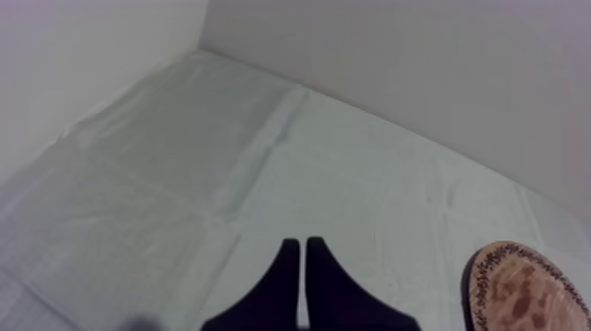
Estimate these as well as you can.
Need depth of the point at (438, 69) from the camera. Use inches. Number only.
24
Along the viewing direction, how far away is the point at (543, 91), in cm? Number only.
56
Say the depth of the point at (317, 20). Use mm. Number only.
599
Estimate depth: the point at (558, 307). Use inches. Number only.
15
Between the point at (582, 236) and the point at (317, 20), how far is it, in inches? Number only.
32
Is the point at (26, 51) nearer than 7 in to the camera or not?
Nope.
